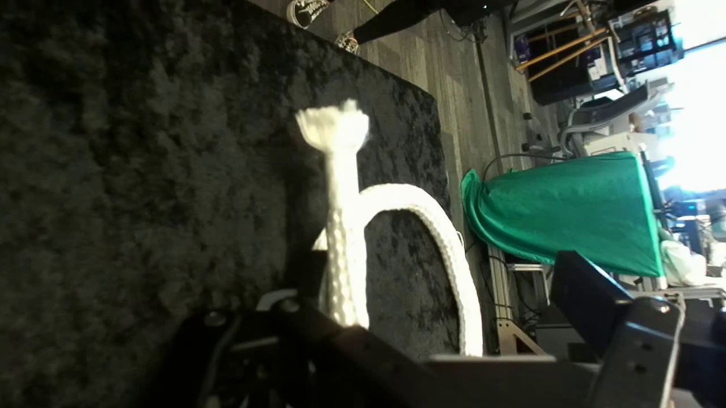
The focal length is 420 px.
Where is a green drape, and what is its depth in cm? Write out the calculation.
Location: (568, 209)
Edges: (475, 234), (653, 212)
Size in pixels = √((653 - 475)² + (234 - 212)²) = 179 px
Real size ≈ 75.2 cm
Depth = focal length × real size / size in pixels = 420 × 75.2 / 179 = 176.4 cm
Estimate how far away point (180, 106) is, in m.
0.134
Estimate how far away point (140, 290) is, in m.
0.117
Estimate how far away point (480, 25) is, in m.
2.748
